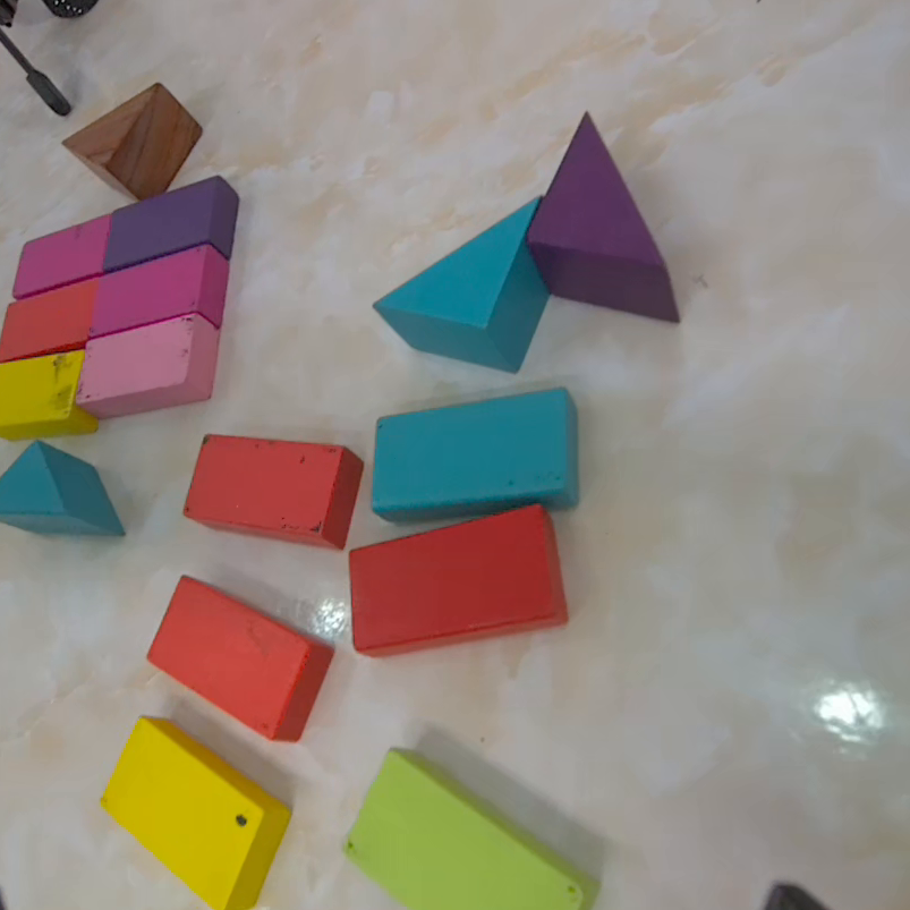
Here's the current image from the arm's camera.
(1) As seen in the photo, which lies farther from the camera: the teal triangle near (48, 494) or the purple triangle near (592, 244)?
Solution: The teal triangle
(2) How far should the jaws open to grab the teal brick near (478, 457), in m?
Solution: Approx. 0.032 m
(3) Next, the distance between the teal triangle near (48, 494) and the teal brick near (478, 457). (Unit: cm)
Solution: Approx. 16.5 cm
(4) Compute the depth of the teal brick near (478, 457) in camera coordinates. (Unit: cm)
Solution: Approx. 22.4 cm
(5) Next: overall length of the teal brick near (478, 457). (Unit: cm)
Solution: Approx. 6.3 cm
